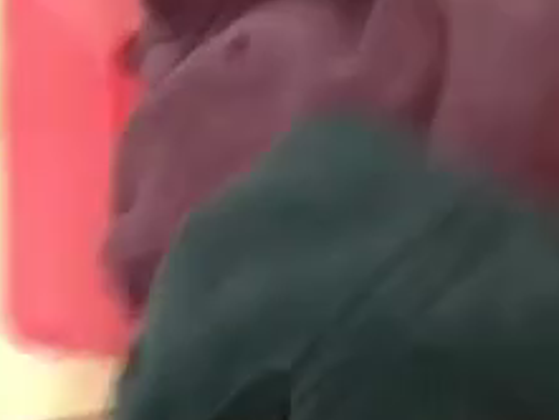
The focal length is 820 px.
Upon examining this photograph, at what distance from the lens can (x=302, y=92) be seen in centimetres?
27.2

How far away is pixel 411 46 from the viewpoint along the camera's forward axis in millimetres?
274

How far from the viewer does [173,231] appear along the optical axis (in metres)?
0.26

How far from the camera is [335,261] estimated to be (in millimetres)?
162

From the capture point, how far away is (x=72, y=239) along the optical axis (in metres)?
0.32

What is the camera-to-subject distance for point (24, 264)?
0.30 m

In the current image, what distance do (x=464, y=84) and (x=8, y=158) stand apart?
0.575 ft

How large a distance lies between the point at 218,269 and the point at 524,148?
14.5 centimetres

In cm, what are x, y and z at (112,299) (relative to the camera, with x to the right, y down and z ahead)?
(-5.9, 3.2, 28.8)

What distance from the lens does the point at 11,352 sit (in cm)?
37.1

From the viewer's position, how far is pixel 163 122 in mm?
291

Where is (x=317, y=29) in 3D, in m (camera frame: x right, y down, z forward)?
(0.013, -0.061, 0.285)

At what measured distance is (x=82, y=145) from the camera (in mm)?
355

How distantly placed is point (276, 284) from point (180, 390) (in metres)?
0.03

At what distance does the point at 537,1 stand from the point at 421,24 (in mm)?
44

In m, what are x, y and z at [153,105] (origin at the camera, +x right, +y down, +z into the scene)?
(-0.046, -0.038, 0.301)

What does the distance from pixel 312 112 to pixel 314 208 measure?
3.93 inches
